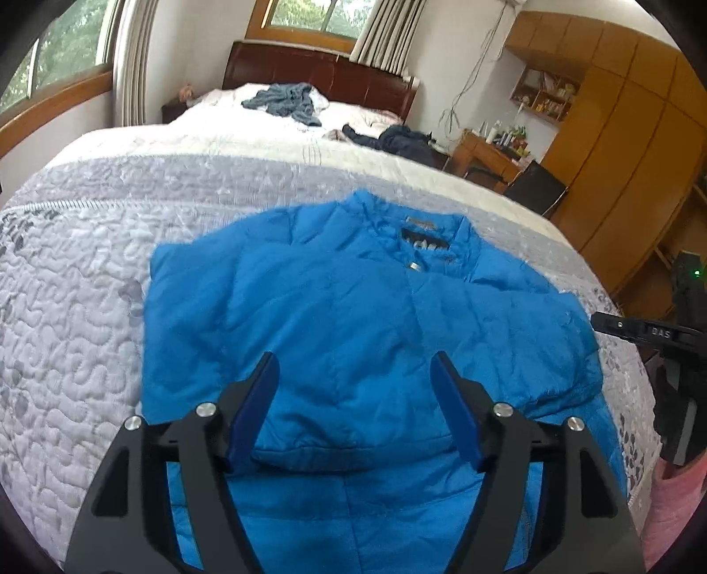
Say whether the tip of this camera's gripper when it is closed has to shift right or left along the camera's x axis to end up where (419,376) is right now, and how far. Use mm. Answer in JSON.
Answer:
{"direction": "right", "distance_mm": 40}

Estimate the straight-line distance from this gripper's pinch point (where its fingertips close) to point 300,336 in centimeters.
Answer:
3.7

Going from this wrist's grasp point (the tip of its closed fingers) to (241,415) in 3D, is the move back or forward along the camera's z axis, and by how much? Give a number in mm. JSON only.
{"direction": "back", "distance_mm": 59}

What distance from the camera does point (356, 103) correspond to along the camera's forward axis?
6.825ft

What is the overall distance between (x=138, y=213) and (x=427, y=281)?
12.16 inches

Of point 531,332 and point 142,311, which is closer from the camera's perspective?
point 142,311

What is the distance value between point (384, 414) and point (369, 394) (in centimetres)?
1.4

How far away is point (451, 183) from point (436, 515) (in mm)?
600

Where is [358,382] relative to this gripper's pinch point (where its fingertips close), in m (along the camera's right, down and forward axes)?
(0.002, 0.016, 0.014)

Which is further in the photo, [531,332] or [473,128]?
[473,128]

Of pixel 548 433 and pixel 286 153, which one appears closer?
pixel 548 433

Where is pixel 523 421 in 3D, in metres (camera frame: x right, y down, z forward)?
(0.051, 0.040, 0.064)

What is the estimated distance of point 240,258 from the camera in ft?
0.571

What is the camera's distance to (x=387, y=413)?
0.138m

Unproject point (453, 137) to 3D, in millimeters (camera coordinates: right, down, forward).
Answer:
(1056, -1656, 2455)

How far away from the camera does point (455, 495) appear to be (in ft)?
0.400

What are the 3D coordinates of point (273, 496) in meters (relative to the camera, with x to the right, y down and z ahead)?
(-0.040, 0.101, 0.101)

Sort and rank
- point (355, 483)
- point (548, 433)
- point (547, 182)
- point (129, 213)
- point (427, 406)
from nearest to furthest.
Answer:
point (548, 433), point (355, 483), point (427, 406), point (129, 213), point (547, 182)

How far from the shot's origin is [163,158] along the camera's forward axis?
30.2 cm

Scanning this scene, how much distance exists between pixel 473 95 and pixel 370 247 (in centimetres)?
300.1

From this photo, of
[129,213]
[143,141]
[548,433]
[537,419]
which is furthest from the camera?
[143,141]

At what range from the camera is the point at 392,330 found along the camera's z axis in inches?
6.92

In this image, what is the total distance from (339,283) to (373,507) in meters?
0.143

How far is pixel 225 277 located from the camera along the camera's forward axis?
0.157 metres

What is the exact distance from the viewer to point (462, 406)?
7.9 cm

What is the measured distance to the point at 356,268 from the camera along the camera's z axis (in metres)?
0.203

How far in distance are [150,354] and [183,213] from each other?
0.195 m
